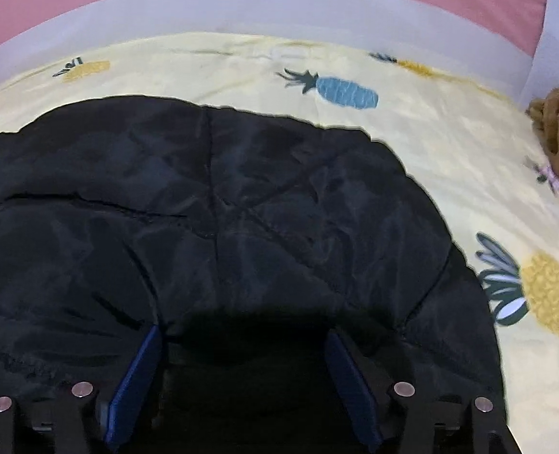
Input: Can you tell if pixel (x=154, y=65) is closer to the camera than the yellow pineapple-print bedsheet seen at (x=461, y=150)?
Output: no
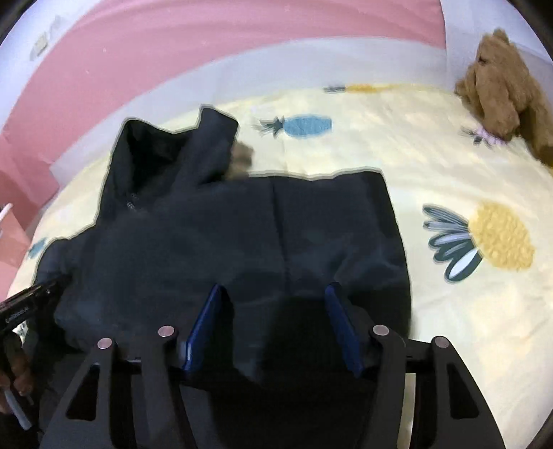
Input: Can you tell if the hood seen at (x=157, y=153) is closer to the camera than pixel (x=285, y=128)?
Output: yes
